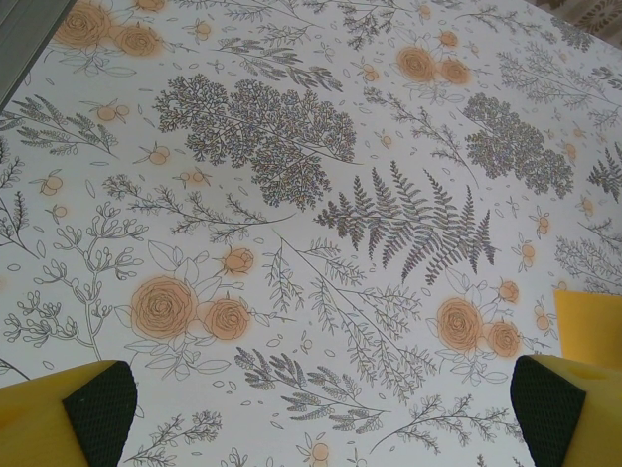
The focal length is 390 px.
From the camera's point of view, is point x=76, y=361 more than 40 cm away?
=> No
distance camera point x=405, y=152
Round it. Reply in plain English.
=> 33 cm.
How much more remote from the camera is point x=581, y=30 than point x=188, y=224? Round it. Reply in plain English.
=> Around 18 cm, I think.
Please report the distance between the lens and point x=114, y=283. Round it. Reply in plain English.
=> 24 cm, roughly.
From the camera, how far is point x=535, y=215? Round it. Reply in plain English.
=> About 35 cm from the camera.
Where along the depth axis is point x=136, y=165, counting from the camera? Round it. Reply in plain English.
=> Roughly 27 cm from the viewpoint.
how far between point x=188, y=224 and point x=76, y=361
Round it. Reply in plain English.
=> Looks like 11 cm.
